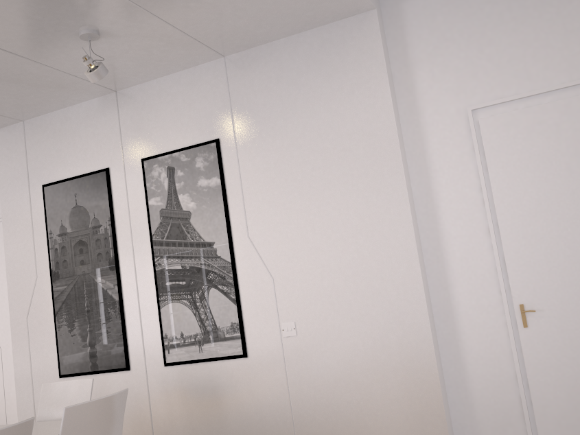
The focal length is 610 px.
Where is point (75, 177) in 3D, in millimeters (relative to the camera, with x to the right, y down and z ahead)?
(-1951, -367, 5617)

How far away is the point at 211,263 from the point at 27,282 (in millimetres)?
2004

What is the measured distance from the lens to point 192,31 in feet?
14.8

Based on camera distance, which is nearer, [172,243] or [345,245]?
[345,245]

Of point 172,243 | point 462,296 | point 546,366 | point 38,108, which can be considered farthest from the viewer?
point 38,108

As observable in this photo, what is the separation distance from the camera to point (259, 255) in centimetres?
482

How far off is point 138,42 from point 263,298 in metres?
2.16

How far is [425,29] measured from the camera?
14.9 ft

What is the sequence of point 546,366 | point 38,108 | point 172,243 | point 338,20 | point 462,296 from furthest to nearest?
point 38,108 → point 172,243 → point 338,20 → point 462,296 → point 546,366

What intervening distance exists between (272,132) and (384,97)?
94 centimetres

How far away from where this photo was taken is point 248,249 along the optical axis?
15.9 ft

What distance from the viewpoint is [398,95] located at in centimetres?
459

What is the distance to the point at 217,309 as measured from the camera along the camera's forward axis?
4.92 meters

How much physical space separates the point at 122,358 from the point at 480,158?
3.37 meters

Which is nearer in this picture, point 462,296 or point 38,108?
point 462,296

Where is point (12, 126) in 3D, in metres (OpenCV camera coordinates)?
(-2.69, -0.88, 5.99)

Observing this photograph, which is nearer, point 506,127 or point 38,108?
point 506,127

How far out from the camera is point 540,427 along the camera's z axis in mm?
4030

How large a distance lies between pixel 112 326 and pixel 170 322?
606 millimetres

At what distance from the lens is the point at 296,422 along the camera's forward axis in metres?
4.60

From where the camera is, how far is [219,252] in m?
4.94

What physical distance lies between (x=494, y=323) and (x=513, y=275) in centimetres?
36

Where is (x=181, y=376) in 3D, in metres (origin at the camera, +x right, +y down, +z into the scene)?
(-0.89, 1.30, 5.04)
